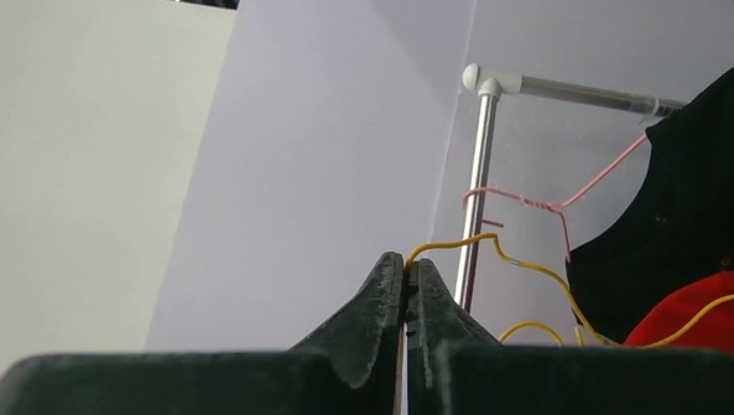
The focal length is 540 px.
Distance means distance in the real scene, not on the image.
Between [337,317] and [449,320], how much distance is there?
20 mm

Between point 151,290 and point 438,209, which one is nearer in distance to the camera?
point 438,209

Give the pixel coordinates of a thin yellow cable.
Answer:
[531, 266]

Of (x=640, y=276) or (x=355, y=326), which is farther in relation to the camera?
(x=640, y=276)

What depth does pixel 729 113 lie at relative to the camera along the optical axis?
40.8cm

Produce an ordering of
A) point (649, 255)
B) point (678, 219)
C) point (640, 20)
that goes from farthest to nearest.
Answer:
point (640, 20)
point (649, 255)
point (678, 219)

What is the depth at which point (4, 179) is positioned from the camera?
893 mm

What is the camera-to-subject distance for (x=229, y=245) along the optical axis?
76.1 centimetres

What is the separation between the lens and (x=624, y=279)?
585 millimetres

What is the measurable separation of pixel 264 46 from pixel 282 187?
0.729ft

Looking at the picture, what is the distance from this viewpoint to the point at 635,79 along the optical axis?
75.6 cm

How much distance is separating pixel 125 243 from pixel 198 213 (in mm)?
164

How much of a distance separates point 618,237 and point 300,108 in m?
0.471

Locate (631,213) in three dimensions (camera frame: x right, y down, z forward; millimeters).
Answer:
(278, 7, 539)

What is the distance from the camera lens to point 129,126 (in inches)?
35.50

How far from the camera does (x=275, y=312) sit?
0.737 meters

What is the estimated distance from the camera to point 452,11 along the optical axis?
0.803 m

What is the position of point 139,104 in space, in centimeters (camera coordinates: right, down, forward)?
(-37.4, -17.0, 91.0)
